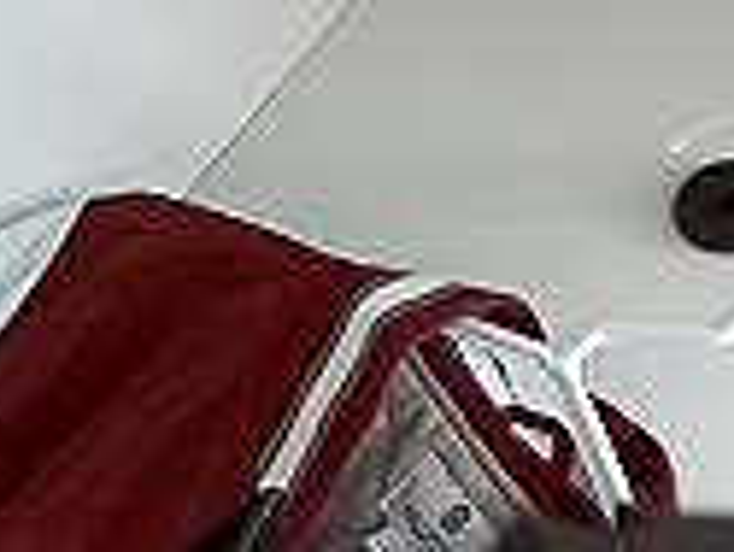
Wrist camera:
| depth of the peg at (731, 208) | 28.4 cm. |
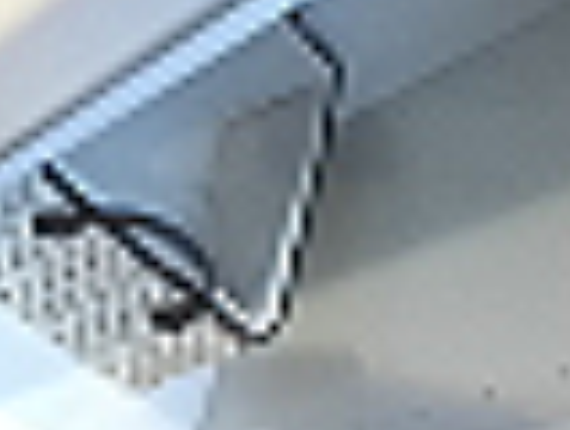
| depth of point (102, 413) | 92.9 cm. |
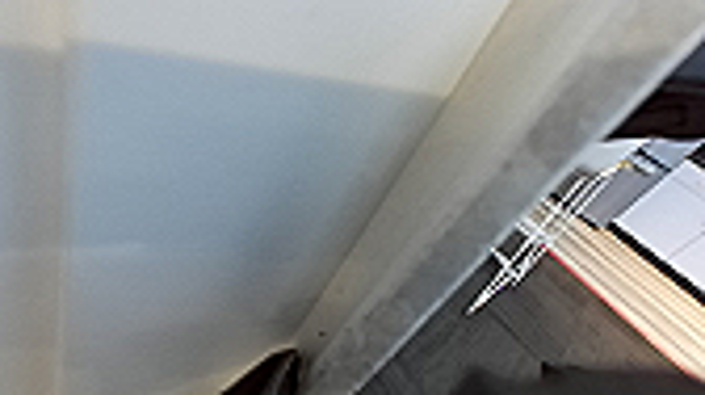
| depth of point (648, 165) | 282.5 cm. |
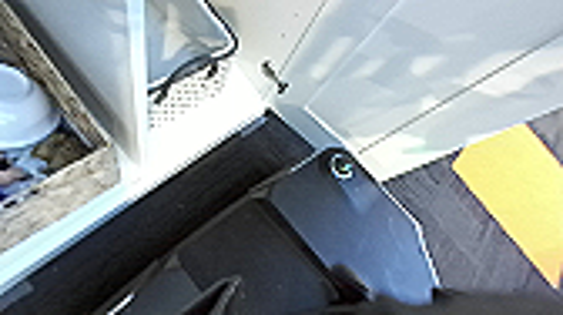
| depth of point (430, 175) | 113.1 cm. |
